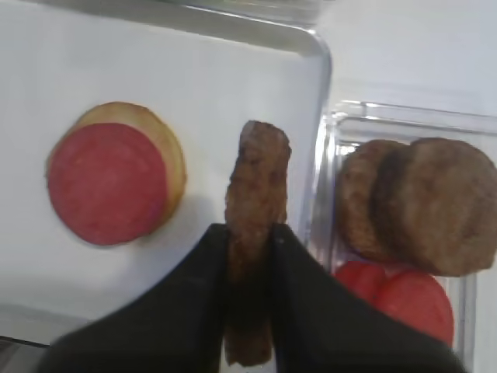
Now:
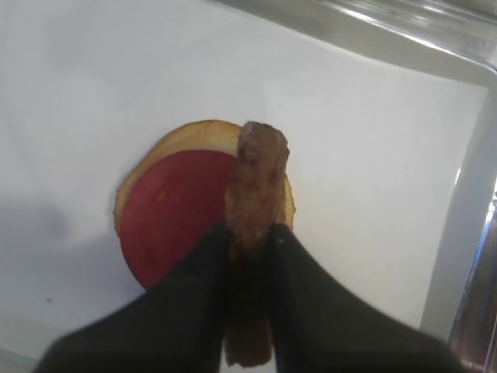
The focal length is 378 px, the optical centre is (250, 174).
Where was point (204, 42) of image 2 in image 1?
[108, 47]
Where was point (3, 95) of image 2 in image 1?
out of view
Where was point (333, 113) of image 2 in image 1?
[212, 84]
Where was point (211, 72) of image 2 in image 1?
[116, 68]
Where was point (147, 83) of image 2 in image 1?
[70, 83]
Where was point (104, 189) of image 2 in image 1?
[46, 164]
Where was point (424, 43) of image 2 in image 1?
[264, 21]
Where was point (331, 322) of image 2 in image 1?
on the gripper
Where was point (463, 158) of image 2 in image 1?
[316, 103]
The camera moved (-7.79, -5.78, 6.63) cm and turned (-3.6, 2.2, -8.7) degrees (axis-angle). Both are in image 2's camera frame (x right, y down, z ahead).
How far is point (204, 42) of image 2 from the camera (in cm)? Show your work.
In image 1: (108, 47)
Lens distortion: small
Corrected for the turn = (108, 47) rotated by (3.6, -2.2, 8.7) degrees = (111, -4)
Parallax in x = 111 − 204 = -93 px
Pixels from centre = 111 − 250 = -139 px
Depth = (focal length × move right − pixels from centre × move ahead) ÷ parallax = (378 × (-7.79) − (-139) × 6.63) ÷ (-93) = (-2944.62 − (-921.57)) ÷ (-93) = -2023.05 ÷ (-93) = 21.8 cm
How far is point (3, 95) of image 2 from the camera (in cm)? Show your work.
In image 1: out of view, so can't triangulate
Estimated depth ≈ 21.1 cm
